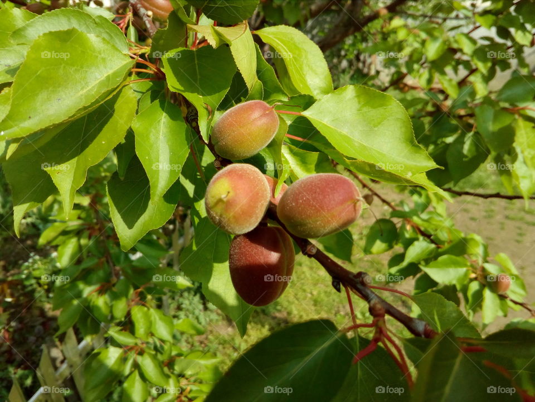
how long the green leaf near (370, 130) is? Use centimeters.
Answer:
about 6.6cm
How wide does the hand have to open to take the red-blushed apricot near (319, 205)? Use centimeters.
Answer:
about 2.6cm
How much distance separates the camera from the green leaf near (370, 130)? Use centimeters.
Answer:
about 24.3cm
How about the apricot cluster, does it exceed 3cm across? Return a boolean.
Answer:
true
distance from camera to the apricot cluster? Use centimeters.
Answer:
about 22.2cm
